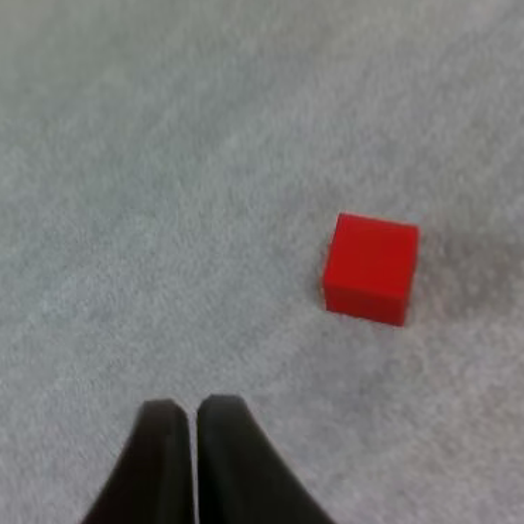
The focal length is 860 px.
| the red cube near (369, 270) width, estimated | 4 centimetres |
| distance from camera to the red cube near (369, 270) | 41 centimetres |
